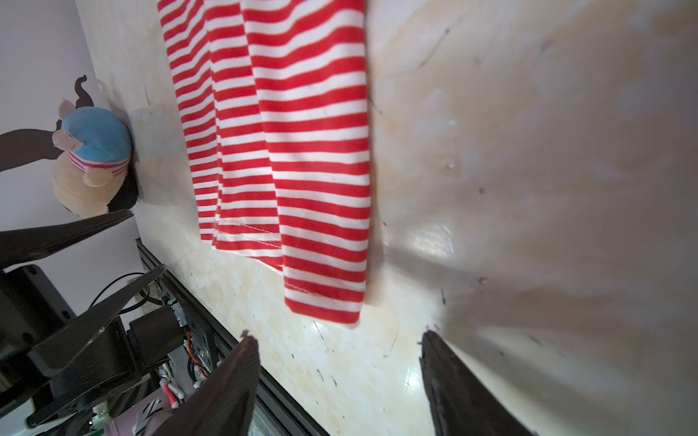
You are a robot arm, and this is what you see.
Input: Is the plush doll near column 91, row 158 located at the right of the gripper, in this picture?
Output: Nope
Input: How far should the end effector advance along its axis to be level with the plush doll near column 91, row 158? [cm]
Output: 27.4 cm
